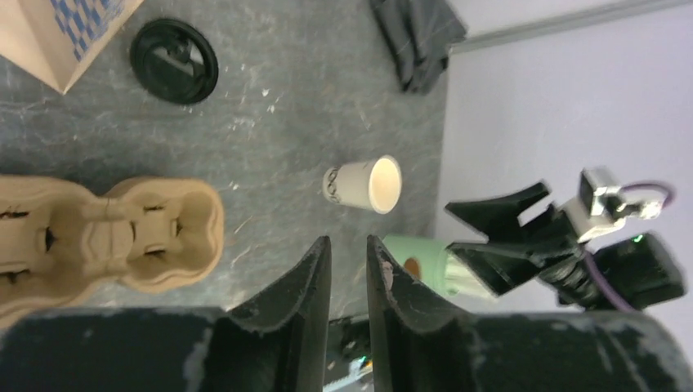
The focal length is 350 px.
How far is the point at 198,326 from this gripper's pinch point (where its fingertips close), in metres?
0.117

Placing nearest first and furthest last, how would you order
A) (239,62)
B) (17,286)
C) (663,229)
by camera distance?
(17,286)
(239,62)
(663,229)

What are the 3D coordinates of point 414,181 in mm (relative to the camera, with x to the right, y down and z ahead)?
(153, -38, 867)

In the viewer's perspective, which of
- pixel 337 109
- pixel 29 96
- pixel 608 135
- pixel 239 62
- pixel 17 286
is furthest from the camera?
pixel 608 135

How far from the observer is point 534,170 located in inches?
34.36

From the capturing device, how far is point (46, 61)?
12.15 inches

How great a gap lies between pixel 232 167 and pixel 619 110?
0.836m

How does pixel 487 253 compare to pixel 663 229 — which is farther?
pixel 663 229

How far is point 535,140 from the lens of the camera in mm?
881

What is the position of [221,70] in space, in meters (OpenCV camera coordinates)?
(-0.167, -0.161, 0.448)

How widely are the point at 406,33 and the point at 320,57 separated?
234 millimetres

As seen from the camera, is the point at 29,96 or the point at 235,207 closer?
the point at 29,96

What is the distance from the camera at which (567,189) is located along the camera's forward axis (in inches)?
32.42

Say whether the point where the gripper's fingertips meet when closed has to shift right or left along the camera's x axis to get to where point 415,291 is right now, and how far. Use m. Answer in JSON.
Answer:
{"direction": "right", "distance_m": 0.017}

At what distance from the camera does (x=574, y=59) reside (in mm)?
854

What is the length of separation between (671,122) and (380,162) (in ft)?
2.134

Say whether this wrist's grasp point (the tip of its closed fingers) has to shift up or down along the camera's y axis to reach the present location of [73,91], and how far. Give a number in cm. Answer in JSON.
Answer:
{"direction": "up", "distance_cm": 11.9}

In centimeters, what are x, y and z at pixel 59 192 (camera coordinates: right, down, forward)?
(-22.3, -0.4, 26.6)

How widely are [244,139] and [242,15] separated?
16.4 cm

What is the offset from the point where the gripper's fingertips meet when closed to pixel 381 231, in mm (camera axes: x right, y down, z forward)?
(64, 55, 608)

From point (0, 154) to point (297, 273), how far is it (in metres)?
0.348

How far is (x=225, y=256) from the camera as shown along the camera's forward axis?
467 mm

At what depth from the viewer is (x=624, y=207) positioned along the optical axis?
35.3 cm

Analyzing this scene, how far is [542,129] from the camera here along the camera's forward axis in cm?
87.5

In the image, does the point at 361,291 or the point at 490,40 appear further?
the point at 490,40

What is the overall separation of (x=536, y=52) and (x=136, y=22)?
0.908 m

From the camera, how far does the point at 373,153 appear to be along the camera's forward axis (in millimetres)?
721
